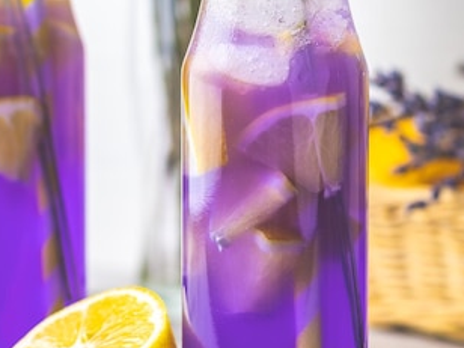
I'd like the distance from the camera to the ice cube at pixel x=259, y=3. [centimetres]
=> 58.9 centimetres
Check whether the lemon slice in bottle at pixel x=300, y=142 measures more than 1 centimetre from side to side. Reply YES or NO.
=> YES
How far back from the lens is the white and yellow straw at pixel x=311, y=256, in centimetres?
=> 58.2 centimetres
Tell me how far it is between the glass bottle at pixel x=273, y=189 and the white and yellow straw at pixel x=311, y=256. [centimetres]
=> 2.1 centimetres
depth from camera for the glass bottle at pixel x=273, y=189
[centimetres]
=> 58.1 centimetres
